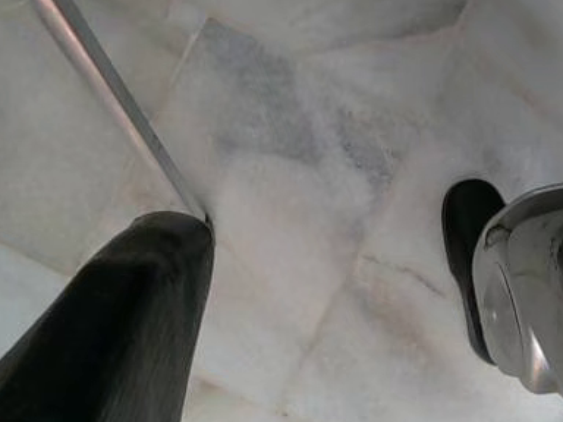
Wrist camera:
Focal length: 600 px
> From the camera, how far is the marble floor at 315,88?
Roughly 62.8 cm.
